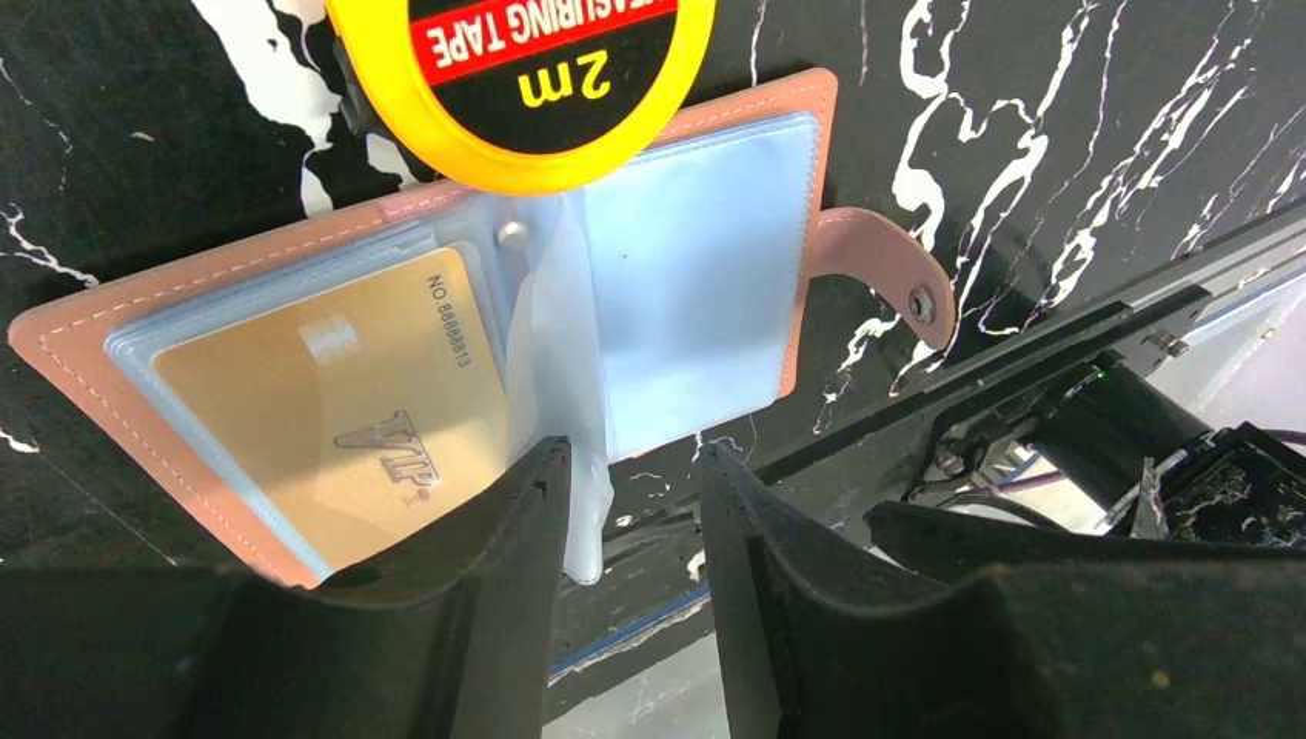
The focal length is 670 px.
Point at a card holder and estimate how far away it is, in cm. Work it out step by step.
Pixel: (636, 276)
Edge pixels: (165, 487), (928, 256)
Size in pixels = √((928 - 165)² + (487 - 256)²) = 797 px
Physical size ≈ 17.6 cm
Depth = focal length · physical size / size in pixels = 670 · 17.6 / 797 = 14.8 cm
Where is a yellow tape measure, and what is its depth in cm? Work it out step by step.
Pixel: (524, 91)
Edge pixels: (368, 97), (683, 97)
Size in pixels = 683 - 368 = 315 px
Physical size ≈ 4.9 cm
Depth = focal length · physical size / size in pixels = 670 · 4.9 / 315 = 10.4 cm
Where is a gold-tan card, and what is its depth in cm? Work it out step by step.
Pixel: (342, 391)
Edge pixels: (238, 464), (495, 370)
Size in pixels = √((495 - 238)² + (464 - 370)²) = 274 px
Physical size ≈ 5.5 cm
Depth = focal length · physical size / size in pixels = 670 · 5.5 / 274 = 13.4 cm
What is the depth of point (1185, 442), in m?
0.308
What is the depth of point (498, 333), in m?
0.144
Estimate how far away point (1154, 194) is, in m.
0.267
